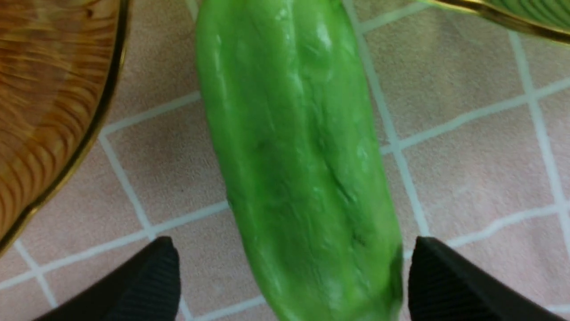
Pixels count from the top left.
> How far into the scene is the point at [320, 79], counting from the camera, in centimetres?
10.3 cm
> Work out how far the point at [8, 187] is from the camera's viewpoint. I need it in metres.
0.144 m
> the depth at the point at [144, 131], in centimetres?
14.6 cm
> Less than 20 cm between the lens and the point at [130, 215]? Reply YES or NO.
YES
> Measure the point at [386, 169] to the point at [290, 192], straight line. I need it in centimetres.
5.2 cm
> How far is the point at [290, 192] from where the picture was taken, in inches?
4.2 in
